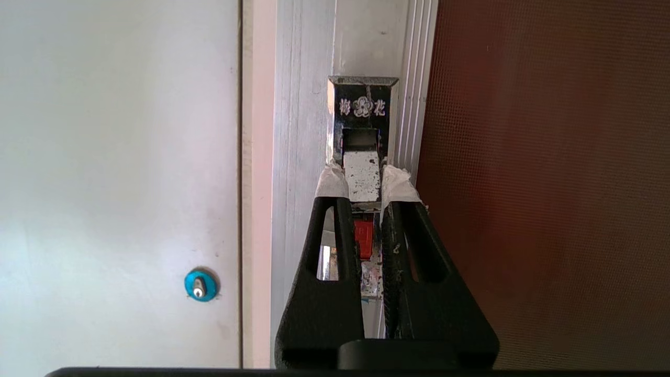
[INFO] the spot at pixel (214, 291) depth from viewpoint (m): 0.42
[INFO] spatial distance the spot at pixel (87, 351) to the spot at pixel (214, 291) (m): 0.25
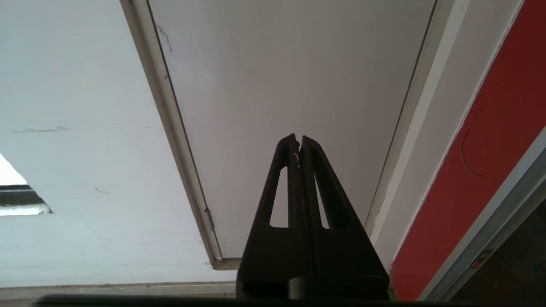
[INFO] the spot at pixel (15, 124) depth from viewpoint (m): 0.59
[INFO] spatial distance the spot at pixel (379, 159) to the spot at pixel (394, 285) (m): 0.53
